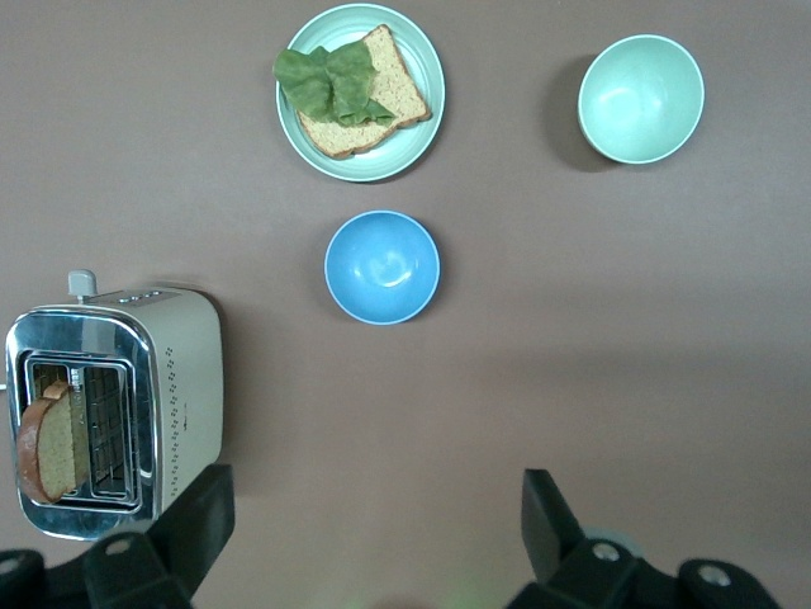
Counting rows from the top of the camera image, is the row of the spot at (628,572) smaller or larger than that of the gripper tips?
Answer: The row number is larger for the spot at (628,572).
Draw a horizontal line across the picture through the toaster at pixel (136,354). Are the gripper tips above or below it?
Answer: In the picture, the gripper tips are below the toaster at pixel (136,354).
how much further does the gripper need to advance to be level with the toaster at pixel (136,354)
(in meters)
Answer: Still 0.31 meters.
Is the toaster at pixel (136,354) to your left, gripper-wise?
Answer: yes
